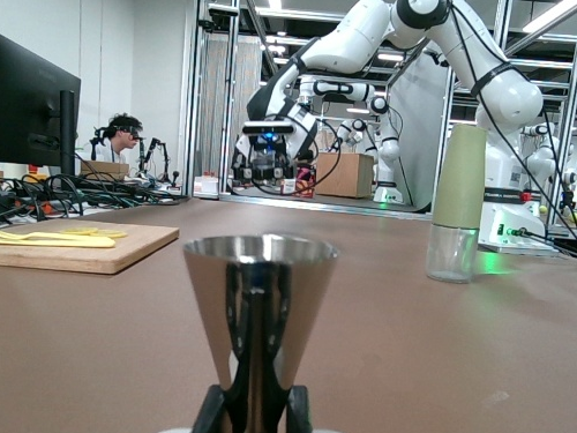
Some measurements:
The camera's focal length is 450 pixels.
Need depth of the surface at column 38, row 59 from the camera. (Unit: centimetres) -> around 131.3 centimetres
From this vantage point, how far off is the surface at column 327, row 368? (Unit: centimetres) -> around 31.9 centimetres
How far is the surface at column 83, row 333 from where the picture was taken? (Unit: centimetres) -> around 34.4 centimetres
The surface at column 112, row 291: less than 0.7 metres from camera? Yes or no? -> yes
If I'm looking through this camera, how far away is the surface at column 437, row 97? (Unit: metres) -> around 2.590 metres
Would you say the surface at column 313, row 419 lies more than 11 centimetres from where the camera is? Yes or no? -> yes
